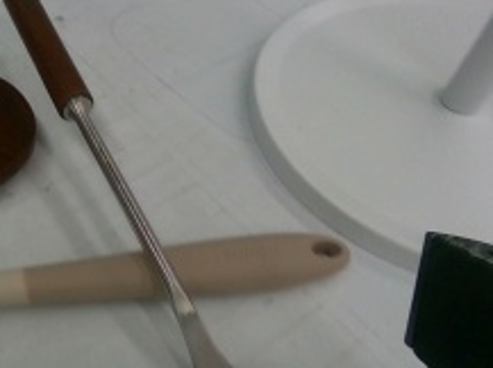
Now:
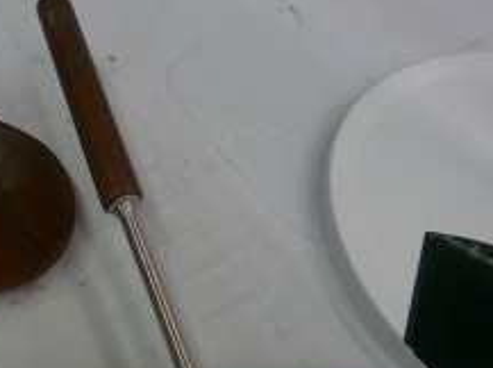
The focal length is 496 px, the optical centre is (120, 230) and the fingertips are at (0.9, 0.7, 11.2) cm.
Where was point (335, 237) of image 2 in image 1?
[264, 133]
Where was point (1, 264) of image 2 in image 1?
out of view
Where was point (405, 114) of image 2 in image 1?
[315, 38]
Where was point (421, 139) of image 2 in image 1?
[330, 56]
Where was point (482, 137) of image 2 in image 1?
[381, 52]
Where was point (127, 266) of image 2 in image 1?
[85, 172]
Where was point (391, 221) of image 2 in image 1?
[309, 115]
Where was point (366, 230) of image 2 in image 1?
[290, 124]
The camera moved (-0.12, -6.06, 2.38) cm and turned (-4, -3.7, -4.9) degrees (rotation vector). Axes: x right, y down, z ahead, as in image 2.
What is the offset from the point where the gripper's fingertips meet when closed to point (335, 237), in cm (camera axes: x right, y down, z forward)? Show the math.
In image 1: (264, 133)
Lens distortion: small
With the camera's turn undone = (264, 133) rotated by (4, 3.7, 4.9) degrees = (312, 109)
Shift in y = 109 - 237 = -128 px
Pixels from centre = 109 - 230 = -121 px
Depth = (focal length * move down - pixels from centre * move ahead) / shift = (496 * (-6.06) - (-121) * 2.38) / (-128) = (-3005.76 - (-287.98)) / (-128) = -2717.78 / (-128) = 21.2 cm
Right of the camera = (x - centre x) * depth / focal length = (335 - 120) * 21.2 / 496 = 9.2 cm
Down from the camera = (y - centre y) * depth / focal length = (237 - 230) * 21.2 / 496 = 0.3 cm
Offset = (right, down, depth) - fingertips = (9.2, 0.3, 21.2) - (0.9, 0.7, 11.2) = (8.3, -0.4, 10.0) cm
Would the fingertips close on that exact spot? no
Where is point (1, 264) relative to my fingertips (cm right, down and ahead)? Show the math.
In image 1: out of view, so can't triangulate
Depth ≈ 20.4 cm
Right of the camera = (x - centre x) * depth / focal length = (1 - 120) * 20.4 / 496 = -4.9 cm
Down from the camera = (y - centre y) * depth / focal length = (264 - 230) * 20.4 / 496 = 1.4 cm
Offset = (right, down, depth) - fingertips = (-4.9, 1.4, 20.4) - (0.9, 0.7, 11.2) = (-5.8, 0.7, 9.2) cm
Would the fingertips close on that exact spot? no
